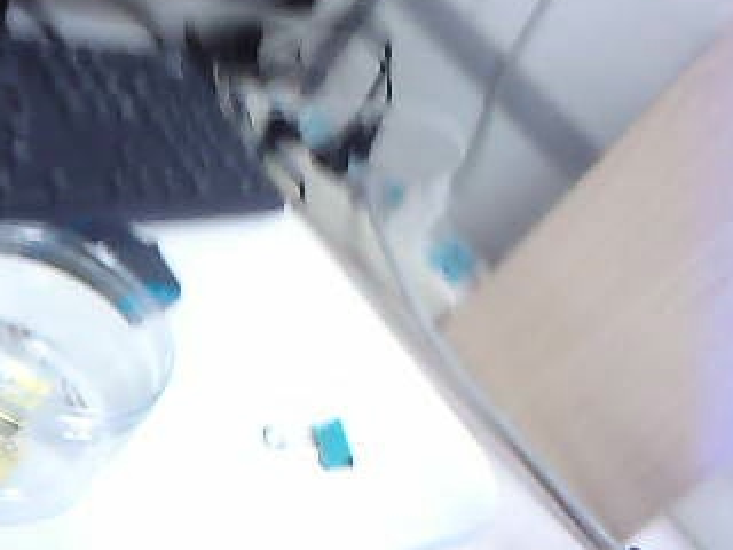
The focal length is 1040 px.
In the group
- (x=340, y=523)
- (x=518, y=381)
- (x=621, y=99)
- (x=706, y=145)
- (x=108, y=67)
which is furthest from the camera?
(x=621, y=99)

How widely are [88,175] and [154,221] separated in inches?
2.05

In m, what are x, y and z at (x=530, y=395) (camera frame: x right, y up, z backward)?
(0.118, -0.087, -0.764)

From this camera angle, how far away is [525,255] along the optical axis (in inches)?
29.84

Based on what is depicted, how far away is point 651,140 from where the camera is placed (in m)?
0.700

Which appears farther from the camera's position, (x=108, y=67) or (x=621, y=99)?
(x=621, y=99)

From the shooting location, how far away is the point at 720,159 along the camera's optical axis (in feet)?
2.221

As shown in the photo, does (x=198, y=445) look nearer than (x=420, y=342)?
Yes

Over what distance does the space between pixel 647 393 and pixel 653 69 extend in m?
0.285

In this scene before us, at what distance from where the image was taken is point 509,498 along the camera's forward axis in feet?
2.355

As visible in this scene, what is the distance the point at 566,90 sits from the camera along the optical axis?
2.944 ft

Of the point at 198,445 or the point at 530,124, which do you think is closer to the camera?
the point at 198,445

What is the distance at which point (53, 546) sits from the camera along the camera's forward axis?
0.389 meters

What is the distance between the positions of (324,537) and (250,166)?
25.7 cm

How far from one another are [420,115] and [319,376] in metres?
0.428

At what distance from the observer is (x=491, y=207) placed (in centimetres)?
93.3

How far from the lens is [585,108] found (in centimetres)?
88.9

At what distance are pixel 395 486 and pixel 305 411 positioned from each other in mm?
61

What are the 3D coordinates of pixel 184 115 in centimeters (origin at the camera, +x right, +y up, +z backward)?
(-11.2, 9.8, -63.3)

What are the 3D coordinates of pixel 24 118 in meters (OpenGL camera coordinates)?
(-0.176, 0.081, -0.524)

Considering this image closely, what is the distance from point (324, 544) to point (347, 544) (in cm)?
1.4

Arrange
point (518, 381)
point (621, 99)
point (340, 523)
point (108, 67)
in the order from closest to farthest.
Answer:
point (340, 523) < point (108, 67) < point (518, 381) < point (621, 99)

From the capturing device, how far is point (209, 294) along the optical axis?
56.4cm
